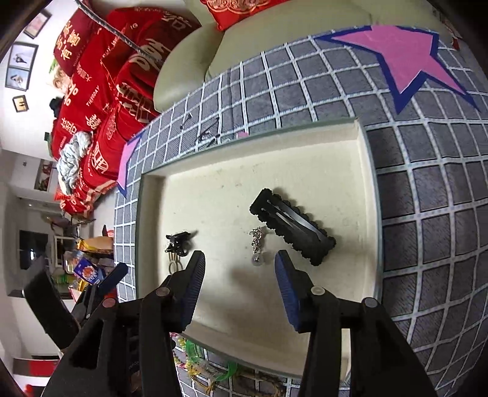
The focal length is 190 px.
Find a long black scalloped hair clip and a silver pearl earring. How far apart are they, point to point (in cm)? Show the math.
Long black scalloped hair clip: at (292, 227), depth ≈ 15.4 cm
Silver pearl earring: at (257, 247), depth ≈ 17.3 cm
Difference across the image ≈ 3.5 cm
Depth difference = 17.3 − 15.4 = 1.9 cm
Total distance = √(difference across the image² + depth difference²) = √(3.5² + 1.9²) = 4.0 cm
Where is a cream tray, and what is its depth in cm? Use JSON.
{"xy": [369, 183], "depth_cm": 11.3}
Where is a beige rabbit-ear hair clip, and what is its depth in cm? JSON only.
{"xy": [173, 265], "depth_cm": 23.5}
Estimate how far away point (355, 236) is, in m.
0.130
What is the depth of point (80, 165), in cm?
135.6
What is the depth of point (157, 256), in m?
0.262
